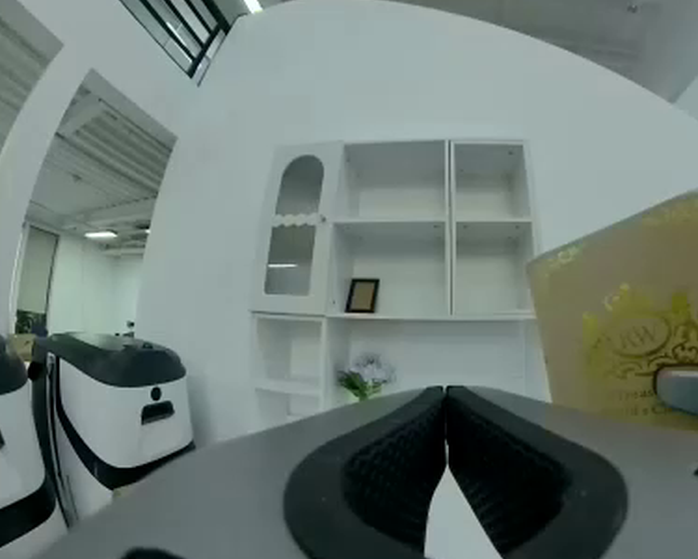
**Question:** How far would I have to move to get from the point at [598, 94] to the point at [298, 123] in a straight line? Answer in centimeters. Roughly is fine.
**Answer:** 167 cm

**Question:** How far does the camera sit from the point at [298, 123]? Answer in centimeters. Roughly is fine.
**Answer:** 143 cm

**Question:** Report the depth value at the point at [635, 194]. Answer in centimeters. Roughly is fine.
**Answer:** 79 cm

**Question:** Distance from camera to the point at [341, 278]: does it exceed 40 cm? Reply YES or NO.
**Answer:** YES

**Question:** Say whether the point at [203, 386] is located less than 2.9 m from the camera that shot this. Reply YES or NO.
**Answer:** YES

